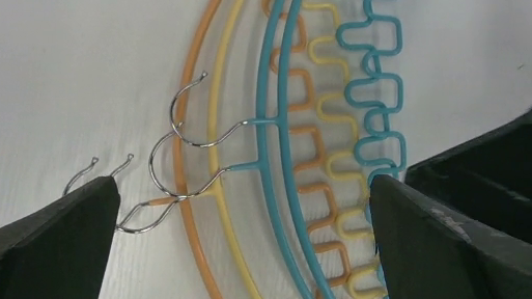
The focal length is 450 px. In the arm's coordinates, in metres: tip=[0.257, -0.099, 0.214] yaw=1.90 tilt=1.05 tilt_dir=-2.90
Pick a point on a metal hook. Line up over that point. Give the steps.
Metal hook: pixel (175, 124)
Spot straight below the gripper: (206, 195)
Gap right in the image ≈ -0.024 m
Gap up in the image ≈ 0.054 m
Image right, in the arm's axes = (cos(yaw), sin(yaw)) = (cos(1.90), sin(1.90)) = (-0.323, 0.946)
Image up, in the arm's axes = (-sin(yaw), cos(yaw)) = (-0.946, -0.323)
Move = gap right × image right + gap up × image up = -0.024 × (-0.323, 0.946) + 0.054 × (-0.946, -0.323) = (-0.043, -0.040) m
New position = tip + move = (0.257, -0.099) + (-0.043, -0.040) = (0.214, -0.139) m
Length of the move = √((-0.043)² + (-0.040)²) = 0.059 m
Lined up before moving (within 0.02 m)? 0.059 ≥ 0.02, so no
